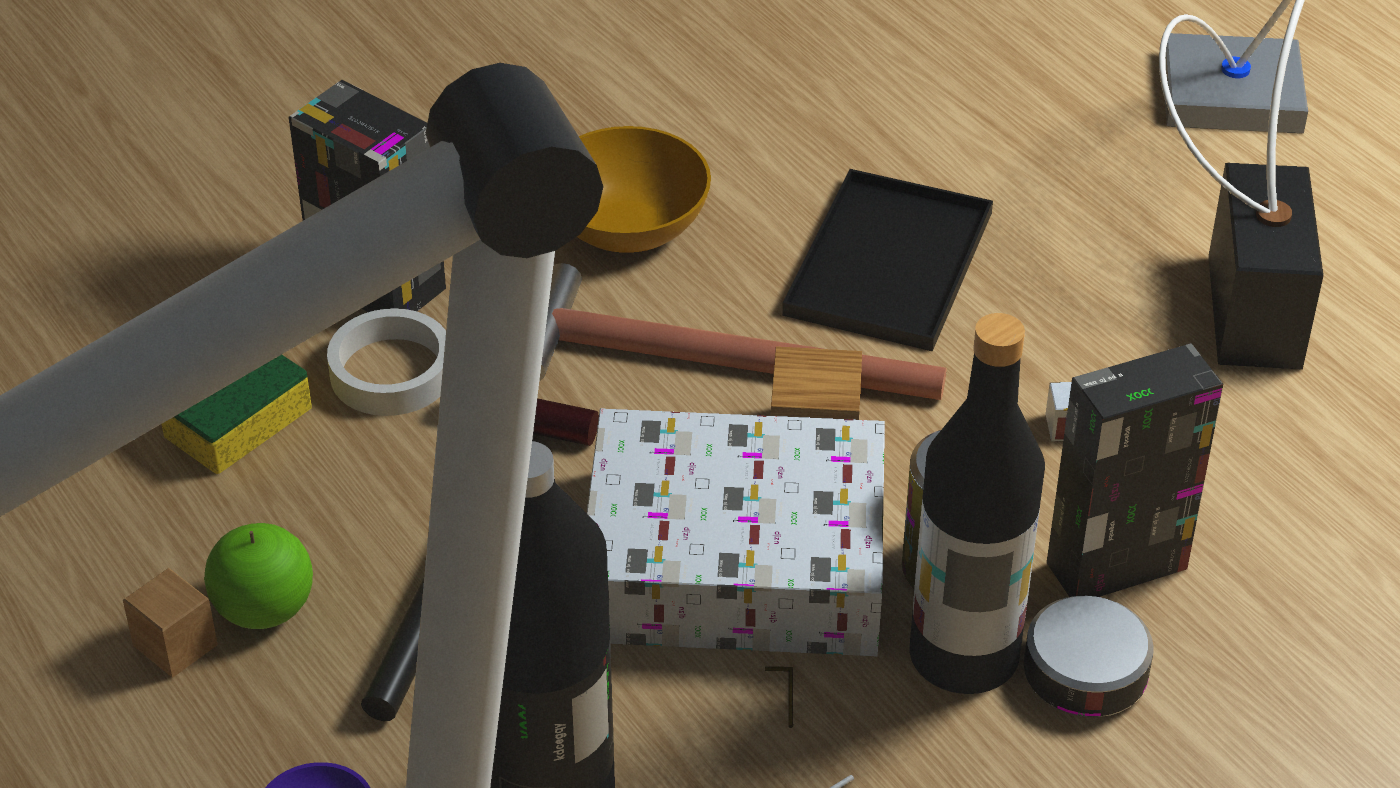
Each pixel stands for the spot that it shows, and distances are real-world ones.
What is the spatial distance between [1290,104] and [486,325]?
119.4cm

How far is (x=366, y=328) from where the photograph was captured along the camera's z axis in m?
2.011

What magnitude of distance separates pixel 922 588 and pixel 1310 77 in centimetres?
77.4

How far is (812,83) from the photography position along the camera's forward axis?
226.3cm

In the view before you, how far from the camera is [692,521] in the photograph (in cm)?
179.7

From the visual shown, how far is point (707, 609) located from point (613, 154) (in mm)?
513

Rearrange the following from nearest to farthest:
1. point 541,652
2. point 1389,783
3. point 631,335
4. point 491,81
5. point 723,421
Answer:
1. point 491,81
2. point 541,652
3. point 1389,783
4. point 723,421
5. point 631,335

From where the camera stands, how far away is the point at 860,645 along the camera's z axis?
178.9 cm

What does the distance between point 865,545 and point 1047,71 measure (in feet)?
2.146

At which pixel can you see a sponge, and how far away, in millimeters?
(241,414), 1911 millimeters

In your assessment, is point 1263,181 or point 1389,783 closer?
point 1389,783

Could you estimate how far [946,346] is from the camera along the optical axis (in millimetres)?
2022

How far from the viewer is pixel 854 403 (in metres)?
1.885

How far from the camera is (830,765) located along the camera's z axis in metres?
1.729

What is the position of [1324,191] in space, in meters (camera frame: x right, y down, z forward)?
(0.516, -0.167, 2.158)

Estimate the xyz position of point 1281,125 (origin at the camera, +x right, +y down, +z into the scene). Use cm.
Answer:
(49.1, -22.7, 220.7)

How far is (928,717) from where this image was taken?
69.22 inches

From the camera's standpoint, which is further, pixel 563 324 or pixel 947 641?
pixel 563 324

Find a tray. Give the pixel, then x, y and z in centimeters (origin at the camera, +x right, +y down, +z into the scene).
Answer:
(888, 259), at (15.1, -10.8, 209.1)
